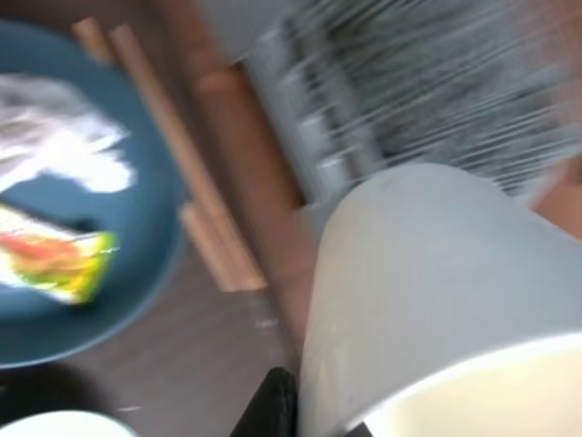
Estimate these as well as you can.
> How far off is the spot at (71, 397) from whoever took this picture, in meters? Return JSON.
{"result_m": 0.30}
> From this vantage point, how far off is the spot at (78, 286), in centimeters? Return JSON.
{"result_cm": 30}
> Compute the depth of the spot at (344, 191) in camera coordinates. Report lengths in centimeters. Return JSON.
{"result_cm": 40}
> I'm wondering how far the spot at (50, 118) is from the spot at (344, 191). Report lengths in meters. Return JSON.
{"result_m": 0.23}
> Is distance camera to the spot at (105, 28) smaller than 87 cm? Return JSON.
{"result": true}
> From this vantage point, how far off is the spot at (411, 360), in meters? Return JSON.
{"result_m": 0.06}
